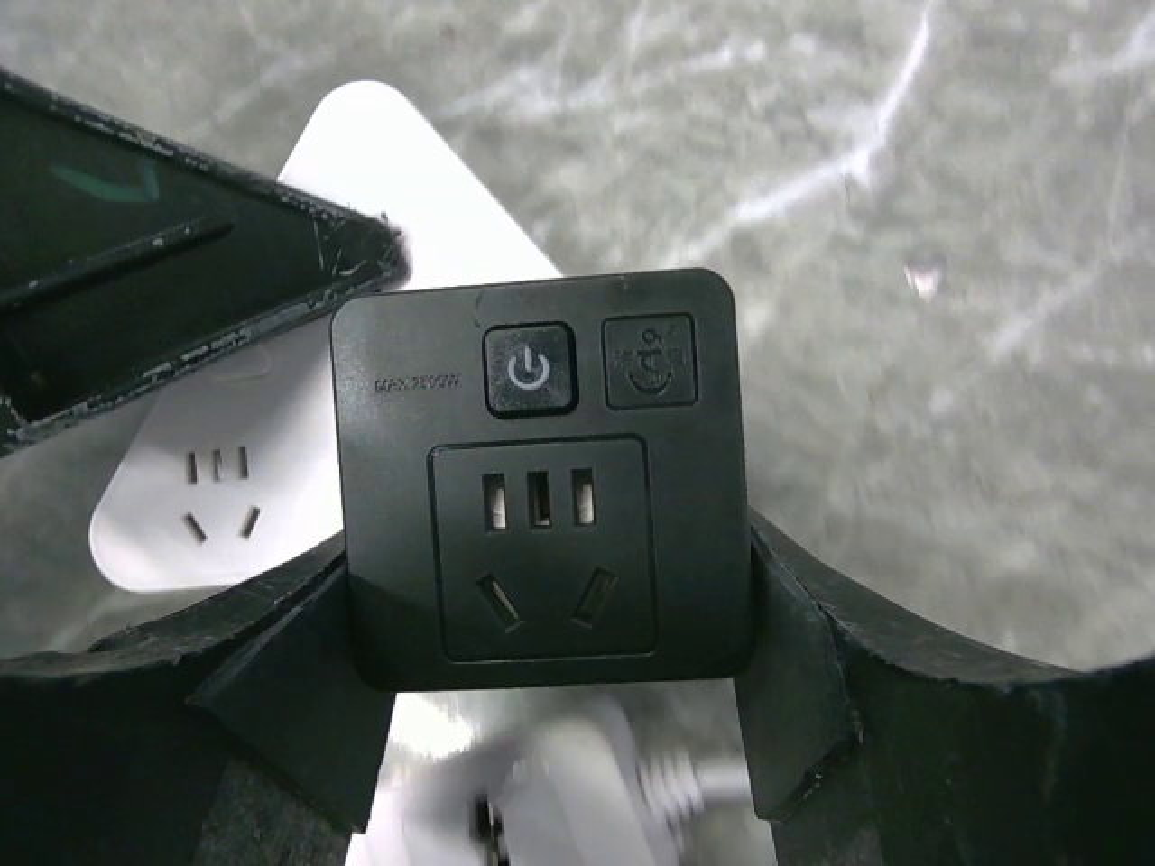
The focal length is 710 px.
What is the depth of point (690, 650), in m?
0.100
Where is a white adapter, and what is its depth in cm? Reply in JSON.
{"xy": [222, 491], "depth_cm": 16.8}
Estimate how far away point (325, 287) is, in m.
0.154
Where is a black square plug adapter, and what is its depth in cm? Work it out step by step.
Pixel: (544, 460)
Edges: (530, 284), (556, 683)
Size in pixels = sqrt((556 - 530)^2 + (683 - 284)^2) = 400 px
True size ≈ 5.7 cm
Distance = focal length * true size / size in pixels = 710 * 5.7 / 400 = 10.1 cm
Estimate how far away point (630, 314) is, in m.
0.100
